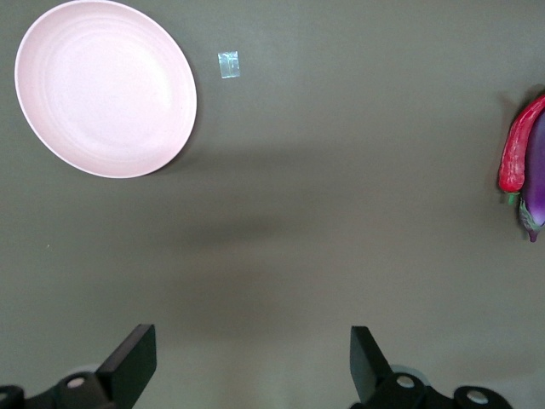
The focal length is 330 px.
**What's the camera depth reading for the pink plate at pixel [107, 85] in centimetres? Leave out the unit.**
39.9

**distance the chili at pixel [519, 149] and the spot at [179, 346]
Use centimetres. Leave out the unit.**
61.0

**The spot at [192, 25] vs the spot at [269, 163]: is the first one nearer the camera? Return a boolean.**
True

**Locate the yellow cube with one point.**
Yellow cube not visible.

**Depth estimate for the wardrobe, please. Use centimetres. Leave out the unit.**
No wardrobe visible.

